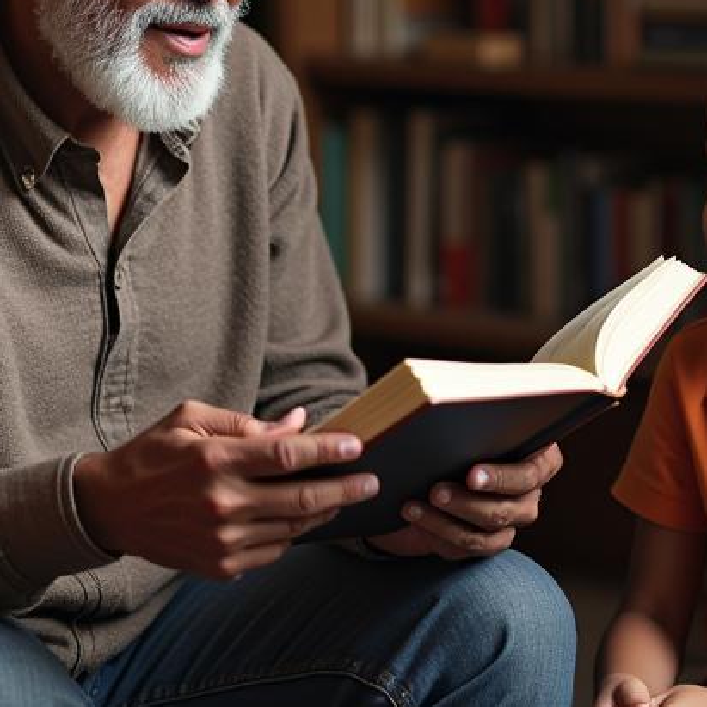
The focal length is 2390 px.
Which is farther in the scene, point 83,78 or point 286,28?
point 286,28

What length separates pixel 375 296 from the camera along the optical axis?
3.58 metres

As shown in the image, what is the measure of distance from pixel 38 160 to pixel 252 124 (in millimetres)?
283

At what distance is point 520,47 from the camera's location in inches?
133

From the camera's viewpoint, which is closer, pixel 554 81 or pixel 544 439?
pixel 544 439

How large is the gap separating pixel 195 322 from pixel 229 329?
0.06m

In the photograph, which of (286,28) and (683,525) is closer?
(683,525)

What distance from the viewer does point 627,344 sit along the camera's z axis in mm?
1762

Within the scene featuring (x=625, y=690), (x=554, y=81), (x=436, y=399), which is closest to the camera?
(x=436, y=399)

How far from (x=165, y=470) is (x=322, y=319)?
24.4 inches

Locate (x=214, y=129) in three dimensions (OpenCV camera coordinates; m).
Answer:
(-0.13, -0.21, 2.22)

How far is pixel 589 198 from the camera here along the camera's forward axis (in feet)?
11.0

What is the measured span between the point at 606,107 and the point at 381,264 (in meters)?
0.41

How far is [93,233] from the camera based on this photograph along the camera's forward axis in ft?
6.76

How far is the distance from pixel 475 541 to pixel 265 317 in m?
0.40

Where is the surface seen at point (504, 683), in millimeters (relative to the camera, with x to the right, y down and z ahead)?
(119, 261, 1913)

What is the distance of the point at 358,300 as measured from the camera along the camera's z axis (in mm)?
3547

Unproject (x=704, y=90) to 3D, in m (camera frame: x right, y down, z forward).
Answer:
(0.44, -0.33, 3.01)

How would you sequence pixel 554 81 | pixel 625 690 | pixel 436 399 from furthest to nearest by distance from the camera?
pixel 554 81 → pixel 625 690 → pixel 436 399

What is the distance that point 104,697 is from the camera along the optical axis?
204 centimetres

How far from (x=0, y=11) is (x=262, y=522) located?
612 mm

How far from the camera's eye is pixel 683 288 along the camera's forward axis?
1859 mm

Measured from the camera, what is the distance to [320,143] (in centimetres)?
352
